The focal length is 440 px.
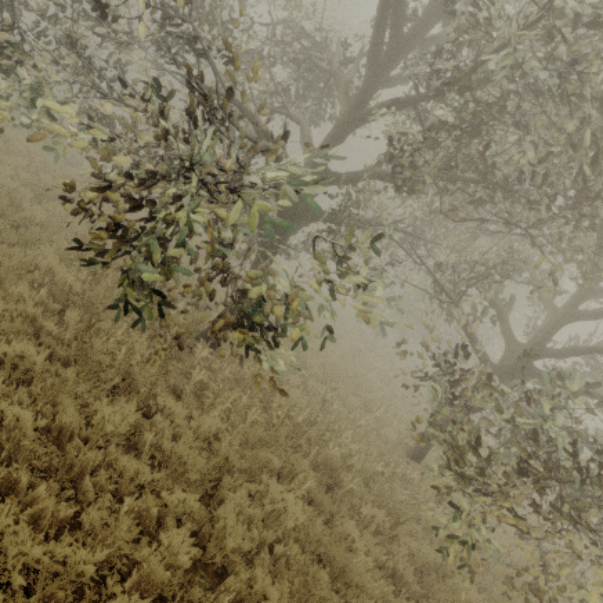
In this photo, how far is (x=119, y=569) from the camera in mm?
3938

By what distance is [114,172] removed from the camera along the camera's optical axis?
15.6 ft

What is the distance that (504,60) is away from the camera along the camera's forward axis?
244 inches

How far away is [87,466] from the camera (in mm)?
4412

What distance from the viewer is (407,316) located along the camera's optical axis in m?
24.1

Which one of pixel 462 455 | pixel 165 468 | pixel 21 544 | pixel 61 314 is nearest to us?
pixel 21 544

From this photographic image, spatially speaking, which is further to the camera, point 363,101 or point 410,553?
point 363,101

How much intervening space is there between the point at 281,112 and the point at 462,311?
235 inches

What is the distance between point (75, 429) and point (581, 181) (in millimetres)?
6975

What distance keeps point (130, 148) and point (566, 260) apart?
6684 mm

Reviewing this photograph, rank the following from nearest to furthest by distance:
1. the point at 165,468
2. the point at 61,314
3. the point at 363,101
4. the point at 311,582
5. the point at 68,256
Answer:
the point at 311,582
the point at 165,468
the point at 61,314
the point at 68,256
the point at 363,101

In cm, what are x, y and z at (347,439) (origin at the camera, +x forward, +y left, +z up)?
(962, -94, -299)

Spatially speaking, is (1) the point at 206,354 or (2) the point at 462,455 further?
(1) the point at 206,354

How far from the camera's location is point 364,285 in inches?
194

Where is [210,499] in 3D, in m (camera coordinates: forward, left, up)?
(5.68, 1.23, -2.66)

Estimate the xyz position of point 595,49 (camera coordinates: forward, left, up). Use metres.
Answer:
(5.57, -3.21, 2.80)

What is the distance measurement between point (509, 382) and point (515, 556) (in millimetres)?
3656

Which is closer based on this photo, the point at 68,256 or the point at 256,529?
the point at 256,529

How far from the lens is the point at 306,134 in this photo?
9.42 metres

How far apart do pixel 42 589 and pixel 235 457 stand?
2.91 metres

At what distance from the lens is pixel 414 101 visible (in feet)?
25.7

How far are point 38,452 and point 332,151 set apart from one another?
4.03 meters

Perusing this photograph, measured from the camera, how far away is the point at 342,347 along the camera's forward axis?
18122 mm
